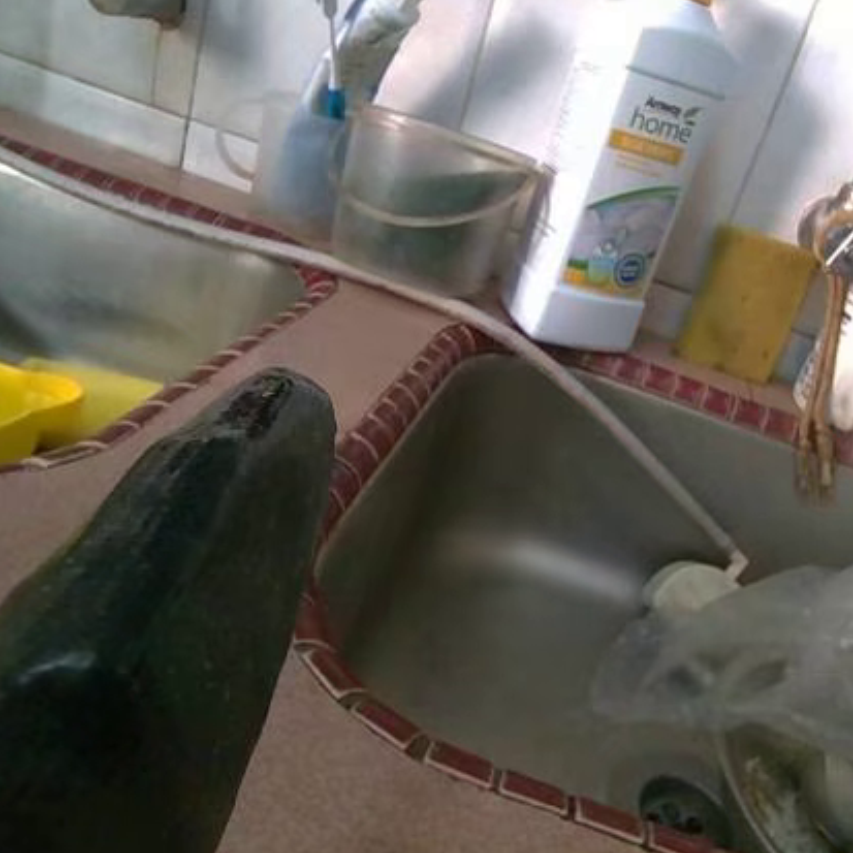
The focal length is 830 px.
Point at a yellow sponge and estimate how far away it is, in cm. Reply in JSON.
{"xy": [759, 277], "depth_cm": 52.5}
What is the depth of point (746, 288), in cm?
52.8
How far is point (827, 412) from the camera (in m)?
0.509
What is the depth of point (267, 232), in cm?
53.3
